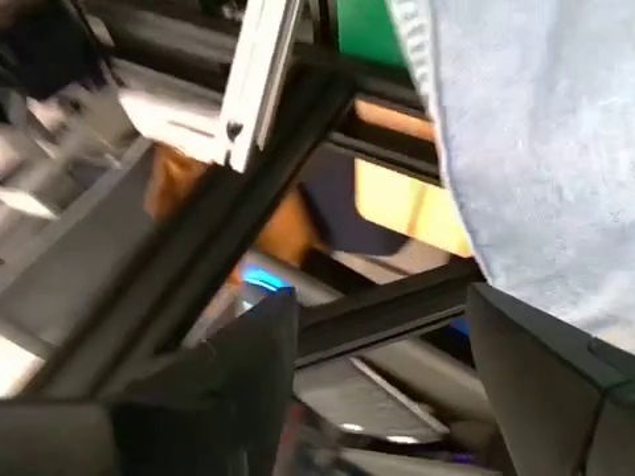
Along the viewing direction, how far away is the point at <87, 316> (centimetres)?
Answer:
17.1 centimetres
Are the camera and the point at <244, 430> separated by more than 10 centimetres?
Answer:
No
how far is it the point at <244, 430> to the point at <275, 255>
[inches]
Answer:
16.4 inches
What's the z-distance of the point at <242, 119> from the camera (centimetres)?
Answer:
21.4 centimetres
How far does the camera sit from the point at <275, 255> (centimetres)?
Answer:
48.1 centimetres
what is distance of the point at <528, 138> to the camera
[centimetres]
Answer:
16.6 centimetres
